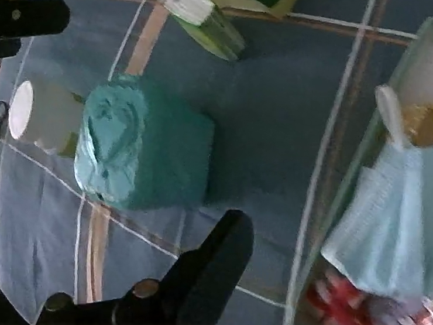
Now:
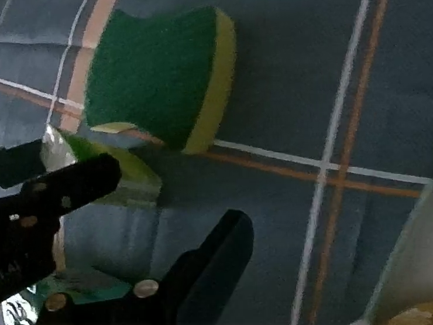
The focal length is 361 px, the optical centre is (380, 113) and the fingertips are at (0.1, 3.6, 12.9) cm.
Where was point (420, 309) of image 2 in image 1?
[419, 106]
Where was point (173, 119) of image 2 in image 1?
out of view
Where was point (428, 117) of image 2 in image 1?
[430, 4]
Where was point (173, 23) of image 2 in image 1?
out of view
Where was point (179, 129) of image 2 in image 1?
out of view
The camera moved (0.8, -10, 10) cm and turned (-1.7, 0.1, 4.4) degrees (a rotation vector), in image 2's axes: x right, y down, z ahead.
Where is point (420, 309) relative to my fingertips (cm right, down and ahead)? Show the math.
Same point in image 1: (419, 106)
Lens distortion: too large to triangulate
Estimated depth: about 14.0 cm
Right of the camera: about 1.7 cm
Down from the camera: about 8.5 cm
Offset = (right, down, depth) - fingertips = (1.7, 8.5, 14.0) - (0.1, 3.6, 12.9) = (1.6, 4.9, 1.1) cm
Between the fingers? no
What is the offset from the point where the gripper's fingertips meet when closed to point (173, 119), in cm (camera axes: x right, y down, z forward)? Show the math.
Same point in image 1: out of view, so can't triangulate
Estimated depth: about 15.7 cm
Right of the camera: about -10.2 cm
Down from the camera: about 0.3 cm
Offset = (right, down, depth) - fingertips = (-10.2, 0.3, 15.7) - (0.1, 3.6, 12.9) = (-10.3, -3.3, 2.8) cm
Between the fingers? no
